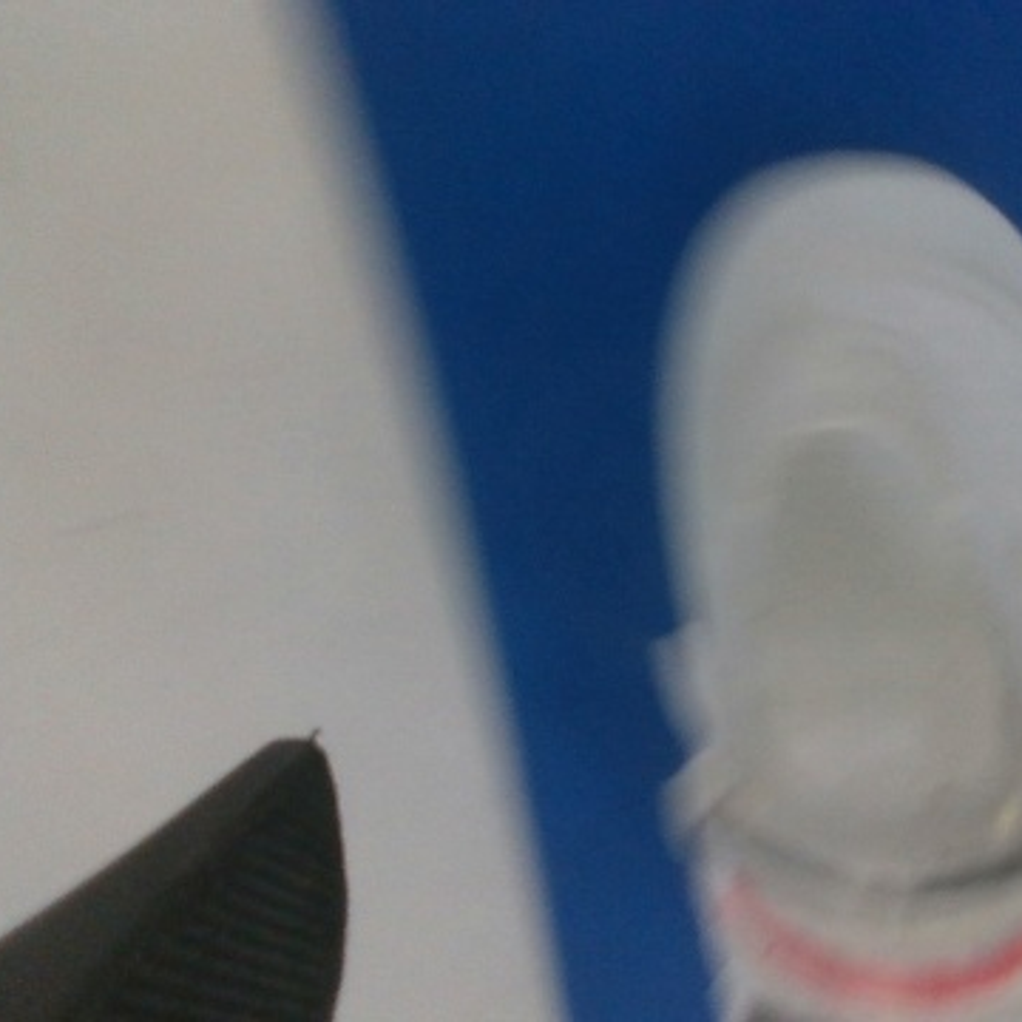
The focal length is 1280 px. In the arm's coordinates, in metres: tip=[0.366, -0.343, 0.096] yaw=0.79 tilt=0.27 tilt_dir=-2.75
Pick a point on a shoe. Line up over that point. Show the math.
Shoe: pixel (881, 708)
Where the gripper would land: (845, 565)
Error right in the image ≈ 0.005 m
Error up in the image ≈ -0.023 m
Image right, in the arm's axes = (cos(yaw), sin(yaw)) = (cos(0.79), sin(0.79)) = (0.704, 0.710)
Image up, in the arm's axes = (-sin(yaw), cos(yaw)) = (-0.710, 0.704)
Move = error right × image right + error up × image up = 0.005 × (0.704, 0.710) + (-0.023) × (-0.710, 0.704) = (0.020, -0.013) m
Goal = tip + move = (0.366, -0.343) + (0.020, -0.013) = (0.386, -0.356) m
Distance to move = √(0.020² + (-0.013)²) = 0.024 m
Already lined up (within 0.02 m)? 0.024 ≥ 0.02, so no
